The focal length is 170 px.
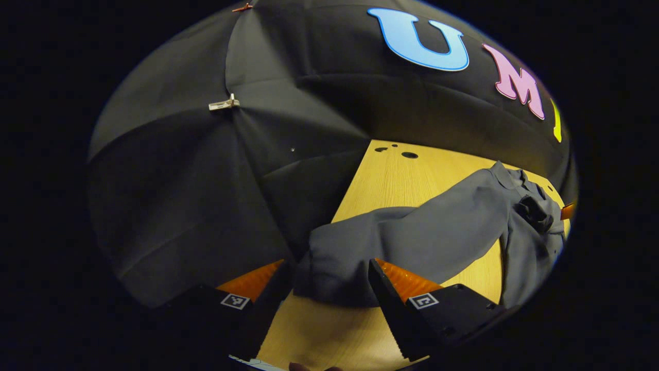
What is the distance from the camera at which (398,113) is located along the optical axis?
47.8 cm

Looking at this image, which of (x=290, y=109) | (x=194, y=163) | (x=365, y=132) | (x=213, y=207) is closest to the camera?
(x=194, y=163)

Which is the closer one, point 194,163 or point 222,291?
point 222,291

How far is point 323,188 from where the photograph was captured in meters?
0.63

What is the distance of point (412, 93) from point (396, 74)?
0.09m

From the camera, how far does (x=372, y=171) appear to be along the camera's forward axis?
15.92 inches

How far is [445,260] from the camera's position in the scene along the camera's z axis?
0.493 ft

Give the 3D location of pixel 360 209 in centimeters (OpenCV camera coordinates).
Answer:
(5.5, 4.1, 28.1)

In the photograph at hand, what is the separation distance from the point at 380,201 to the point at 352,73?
450 mm

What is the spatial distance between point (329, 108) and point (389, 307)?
0.61 metres

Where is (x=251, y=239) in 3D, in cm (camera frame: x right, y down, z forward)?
(-27.3, 20.2, 51.5)

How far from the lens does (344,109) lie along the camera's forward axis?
52.2cm

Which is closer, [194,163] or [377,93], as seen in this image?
[194,163]

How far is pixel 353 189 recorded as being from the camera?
342 millimetres

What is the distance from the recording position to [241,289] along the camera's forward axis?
0.251 ft

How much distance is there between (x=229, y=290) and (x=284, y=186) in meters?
0.52

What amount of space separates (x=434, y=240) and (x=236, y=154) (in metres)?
0.55

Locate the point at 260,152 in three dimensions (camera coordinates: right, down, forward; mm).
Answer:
(-225, -139, 502)

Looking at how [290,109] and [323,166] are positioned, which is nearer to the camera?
[290,109]

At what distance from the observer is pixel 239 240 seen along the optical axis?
18.83 inches

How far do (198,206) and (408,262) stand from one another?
0.52m

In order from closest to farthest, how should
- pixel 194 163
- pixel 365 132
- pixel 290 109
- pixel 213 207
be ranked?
1. pixel 194 163
2. pixel 213 207
3. pixel 290 109
4. pixel 365 132

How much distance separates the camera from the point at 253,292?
0.248ft
